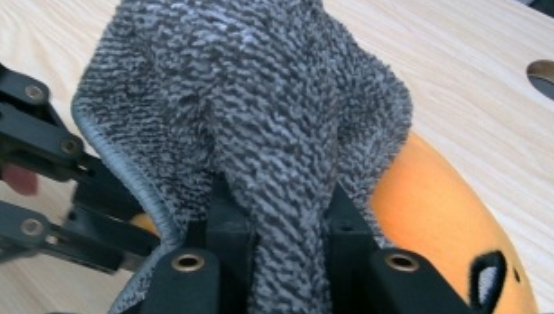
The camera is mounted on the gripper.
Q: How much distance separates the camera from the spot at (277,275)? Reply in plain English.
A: Its depth is about 0.075 m.
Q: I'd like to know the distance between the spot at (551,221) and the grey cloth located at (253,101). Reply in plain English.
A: Somewhere around 0.254 m.
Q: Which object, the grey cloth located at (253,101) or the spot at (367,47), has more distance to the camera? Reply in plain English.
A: It would be the spot at (367,47).
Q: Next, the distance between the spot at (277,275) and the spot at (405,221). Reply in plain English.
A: Estimated: 0.049 m.
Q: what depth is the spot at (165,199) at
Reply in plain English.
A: Depth: 0.090 m.
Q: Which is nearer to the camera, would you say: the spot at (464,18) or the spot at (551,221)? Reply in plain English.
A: The spot at (551,221).
